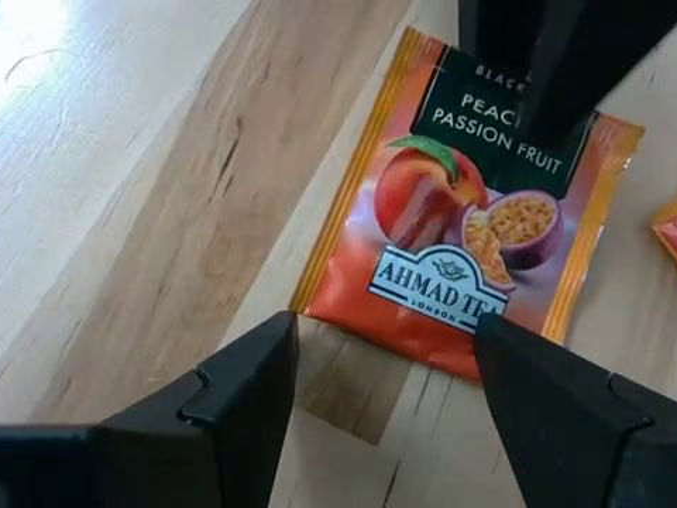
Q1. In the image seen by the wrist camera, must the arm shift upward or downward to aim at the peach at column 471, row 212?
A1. Up

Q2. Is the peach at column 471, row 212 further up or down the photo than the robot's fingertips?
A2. Up

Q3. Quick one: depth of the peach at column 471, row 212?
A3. Approximately 0.108 m

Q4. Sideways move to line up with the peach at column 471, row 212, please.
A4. Right 0.018 m

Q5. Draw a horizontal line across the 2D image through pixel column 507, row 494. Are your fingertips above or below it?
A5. Above

